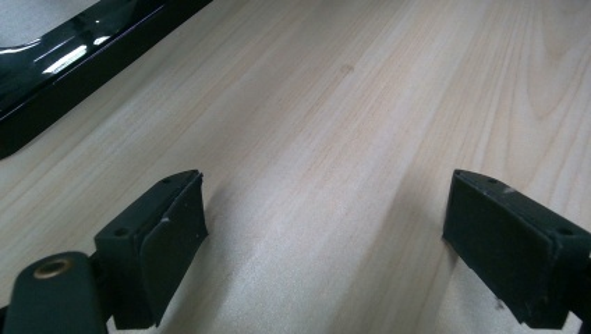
Q1. Quick one: depth of the spot at (321,167)?
A1. 114 mm.

Q2. Is the spot at (147,183) more remote from the camera than the spot at (265,28)? True or false?
A2. false

Q3. Nearer to camera: the spot at (473,185), or the spot at (576,241)?
A3. The spot at (576,241) is in front.

Q4. At what distance from the camera does the spot at (144,18) appear?
A4. About 136 mm.

Q5. Distance of the spot at (186,311) from the lens?
A5. 90 mm, roughly.

